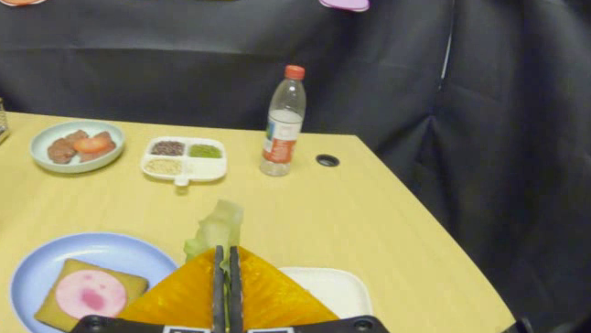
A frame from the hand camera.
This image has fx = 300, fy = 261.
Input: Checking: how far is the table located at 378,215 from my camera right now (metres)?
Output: 0.532
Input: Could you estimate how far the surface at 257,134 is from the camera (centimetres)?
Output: 76.2
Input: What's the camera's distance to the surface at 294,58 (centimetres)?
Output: 81.1
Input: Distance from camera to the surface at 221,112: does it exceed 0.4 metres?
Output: yes
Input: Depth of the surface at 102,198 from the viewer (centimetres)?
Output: 39.9
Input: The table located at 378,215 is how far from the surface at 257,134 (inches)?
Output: 15.7
